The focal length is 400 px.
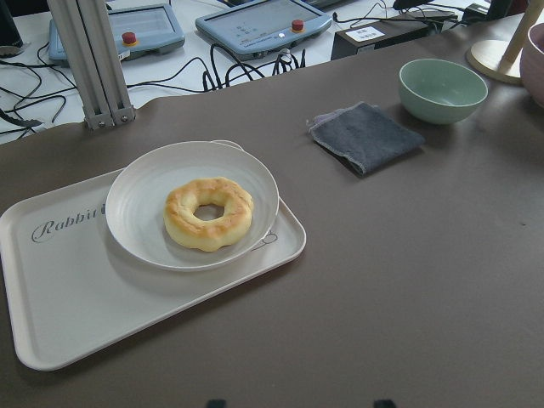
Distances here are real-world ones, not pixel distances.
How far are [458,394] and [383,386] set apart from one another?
8.2cm

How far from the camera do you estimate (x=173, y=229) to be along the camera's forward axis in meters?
0.47

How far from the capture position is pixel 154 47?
969mm

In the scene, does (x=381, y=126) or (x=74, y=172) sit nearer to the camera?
(x=74, y=172)

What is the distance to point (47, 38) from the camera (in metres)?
0.99

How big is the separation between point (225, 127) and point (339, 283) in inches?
13.30

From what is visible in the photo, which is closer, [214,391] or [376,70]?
[214,391]

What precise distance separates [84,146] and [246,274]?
1.079ft

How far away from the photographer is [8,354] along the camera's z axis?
15.52 inches

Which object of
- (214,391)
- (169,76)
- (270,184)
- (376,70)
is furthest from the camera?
(169,76)

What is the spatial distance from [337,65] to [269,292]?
57.6cm

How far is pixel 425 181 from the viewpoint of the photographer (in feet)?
2.09

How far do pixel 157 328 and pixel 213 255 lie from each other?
10.6cm

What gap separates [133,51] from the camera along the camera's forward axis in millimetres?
947

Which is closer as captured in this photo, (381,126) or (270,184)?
(270,184)

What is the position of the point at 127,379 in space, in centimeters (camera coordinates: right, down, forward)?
(-14.5, 17.3, 39.3)

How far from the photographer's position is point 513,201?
0.63 m

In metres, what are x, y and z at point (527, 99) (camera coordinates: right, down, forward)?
(0.550, -0.231, 0.849)

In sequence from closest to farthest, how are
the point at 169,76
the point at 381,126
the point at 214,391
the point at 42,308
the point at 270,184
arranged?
the point at 214,391, the point at 42,308, the point at 270,184, the point at 381,126, the point at 169,76

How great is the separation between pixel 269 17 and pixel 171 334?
38.68 inches

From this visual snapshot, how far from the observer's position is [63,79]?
889mm

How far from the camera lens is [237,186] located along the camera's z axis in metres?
0.53

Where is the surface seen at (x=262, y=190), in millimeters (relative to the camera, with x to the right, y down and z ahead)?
(-15, -22, 560)
